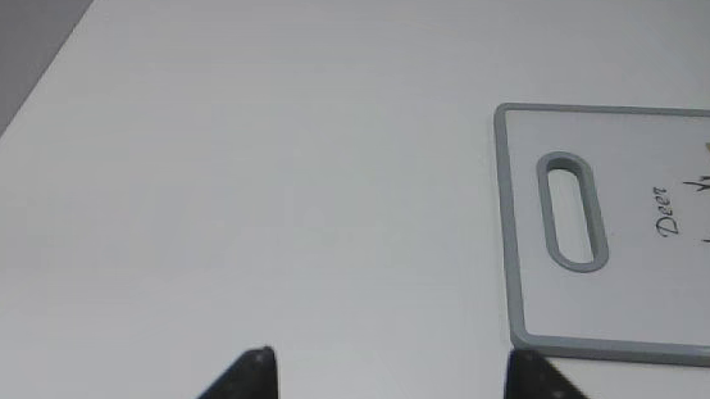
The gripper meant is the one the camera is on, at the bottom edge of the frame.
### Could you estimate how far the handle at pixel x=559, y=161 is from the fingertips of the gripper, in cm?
38.8

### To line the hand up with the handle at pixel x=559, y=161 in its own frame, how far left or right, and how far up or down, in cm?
right 13.2, then down 4.6

